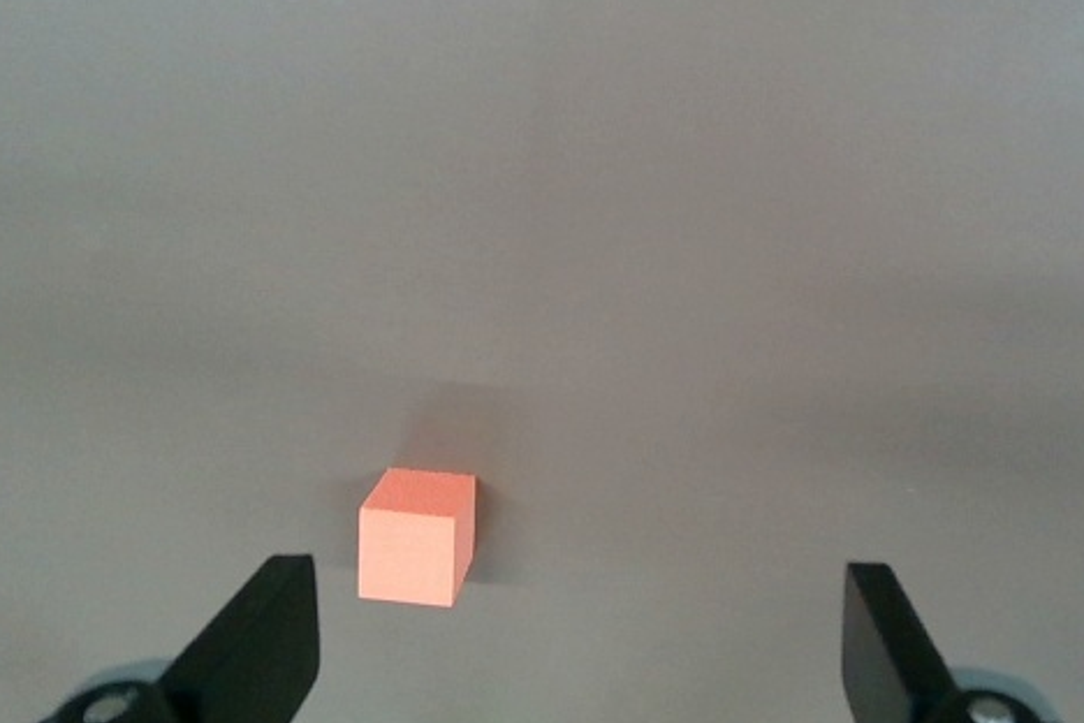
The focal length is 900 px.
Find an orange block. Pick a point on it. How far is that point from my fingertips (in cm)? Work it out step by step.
Where the fingertips would meet: pixel (588, 578), depth ~ 16.4 cm
Orange block: pixel (418, 515), depth ~ 54.9 cm
Ahead = object depth - fingertip depth = 54.9 - 16.4 = 38.5 cm
Right of the fingertips ~ -13.0 cm
Down from the fingertips ~ 10.2 cm
Total distance = sqrt(ahead**2 + right**2 + down**2) = sqrt(38.5**2 + (-13.0)**2 + 10.2**2) = 41.9 cm
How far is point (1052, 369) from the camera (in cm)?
57.8
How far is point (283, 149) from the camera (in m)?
0.558
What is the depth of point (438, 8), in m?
0.537
